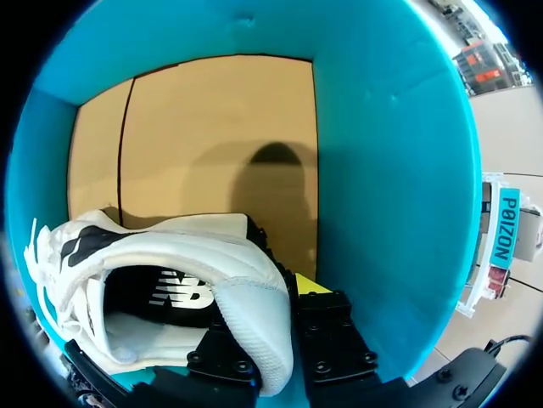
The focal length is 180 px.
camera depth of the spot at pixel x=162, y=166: 136 millimetres
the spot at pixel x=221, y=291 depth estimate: 65 millimetres
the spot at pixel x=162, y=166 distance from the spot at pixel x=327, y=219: 158 millimetres
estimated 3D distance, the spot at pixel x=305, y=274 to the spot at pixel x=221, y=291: 118 millimetres
